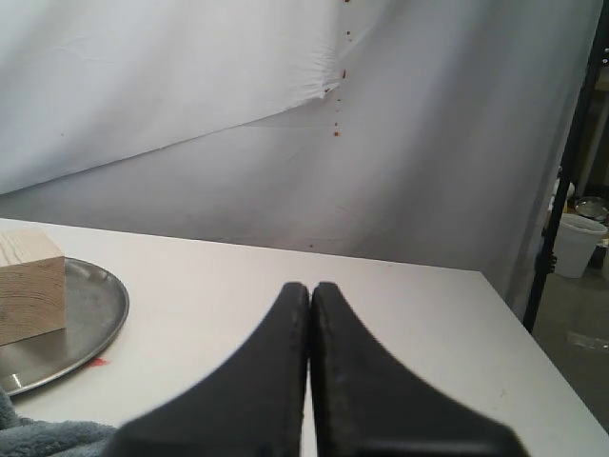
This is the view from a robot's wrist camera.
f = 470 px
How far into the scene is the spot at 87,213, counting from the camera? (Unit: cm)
95.9 centimeters.
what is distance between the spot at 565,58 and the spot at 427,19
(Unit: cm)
27.3 centimeters.
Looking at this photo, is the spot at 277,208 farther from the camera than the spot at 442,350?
Yes.
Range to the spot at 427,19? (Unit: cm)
85.4 centimeters.
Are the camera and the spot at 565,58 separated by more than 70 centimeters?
Yes.
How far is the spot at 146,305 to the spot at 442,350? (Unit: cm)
32.9 centimeters.
